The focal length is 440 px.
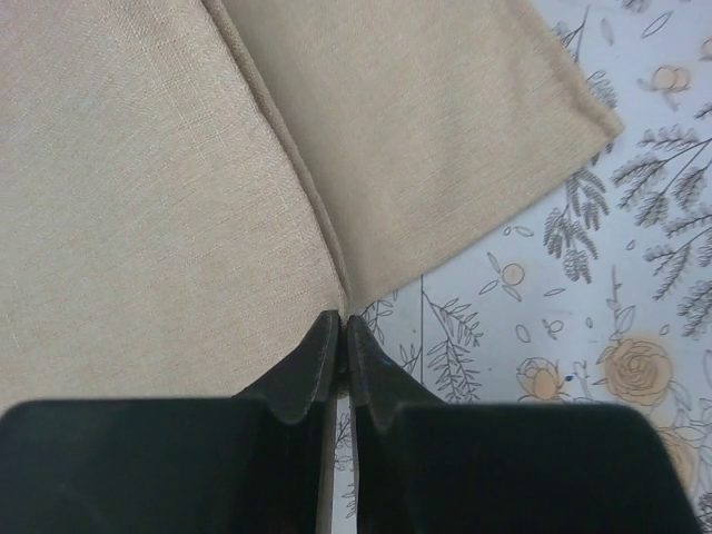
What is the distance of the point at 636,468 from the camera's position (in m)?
0.031

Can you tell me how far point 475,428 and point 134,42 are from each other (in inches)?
7.60

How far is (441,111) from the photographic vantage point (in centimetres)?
18.3

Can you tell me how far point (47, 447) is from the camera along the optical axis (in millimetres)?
31

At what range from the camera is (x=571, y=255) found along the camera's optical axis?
7.15 inches

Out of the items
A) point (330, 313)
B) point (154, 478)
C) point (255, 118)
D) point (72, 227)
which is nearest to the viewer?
point (154, 478)

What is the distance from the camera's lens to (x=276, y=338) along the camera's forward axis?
0.175 m

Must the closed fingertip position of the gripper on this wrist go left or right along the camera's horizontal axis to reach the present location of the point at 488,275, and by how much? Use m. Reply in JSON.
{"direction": "right", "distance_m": 0.062}

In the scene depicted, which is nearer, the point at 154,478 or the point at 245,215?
the point at 154,478

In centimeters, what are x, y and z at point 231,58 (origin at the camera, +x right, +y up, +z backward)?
(-4.5, 8.2, -16.8)

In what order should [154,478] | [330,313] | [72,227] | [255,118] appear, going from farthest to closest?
[72,227] → [255,118] → [330,313] → [154,478]

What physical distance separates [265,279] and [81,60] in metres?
0.117

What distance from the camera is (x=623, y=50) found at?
176mm

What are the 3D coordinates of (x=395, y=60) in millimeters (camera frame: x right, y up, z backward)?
(20, 89, -184)

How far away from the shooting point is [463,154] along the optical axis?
0.184m

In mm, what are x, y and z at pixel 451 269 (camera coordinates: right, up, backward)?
(45, 1, -187)

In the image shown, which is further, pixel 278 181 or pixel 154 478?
pixel 278 181

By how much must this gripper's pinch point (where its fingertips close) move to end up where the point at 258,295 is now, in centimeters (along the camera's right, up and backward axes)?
(-3.4, 0.8, -2.5)

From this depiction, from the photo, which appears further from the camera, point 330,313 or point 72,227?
point 72,227

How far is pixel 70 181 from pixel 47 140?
0.064 feet

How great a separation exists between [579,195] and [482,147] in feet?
0.147

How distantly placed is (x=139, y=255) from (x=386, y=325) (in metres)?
0.110

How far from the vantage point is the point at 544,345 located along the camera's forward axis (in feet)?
0.604

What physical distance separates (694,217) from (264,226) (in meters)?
0.174

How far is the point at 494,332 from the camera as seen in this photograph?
0.186 meters

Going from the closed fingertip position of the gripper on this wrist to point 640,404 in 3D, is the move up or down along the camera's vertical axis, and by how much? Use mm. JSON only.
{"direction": "down", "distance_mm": 38}

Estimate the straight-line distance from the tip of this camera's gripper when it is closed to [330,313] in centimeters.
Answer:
0.7
